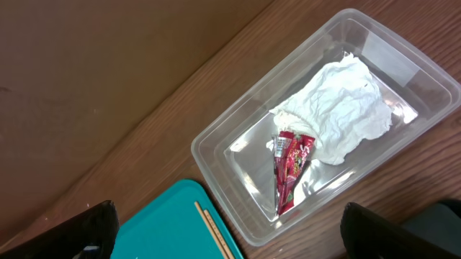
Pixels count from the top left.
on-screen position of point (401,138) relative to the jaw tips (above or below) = Above
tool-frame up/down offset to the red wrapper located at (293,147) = Down 10.6 cm
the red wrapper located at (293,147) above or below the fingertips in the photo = Above
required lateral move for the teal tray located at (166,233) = Left
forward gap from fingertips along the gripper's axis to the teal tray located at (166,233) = 27.6 cm
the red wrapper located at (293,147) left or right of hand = Right
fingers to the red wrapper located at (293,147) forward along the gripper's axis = 24.8 cm
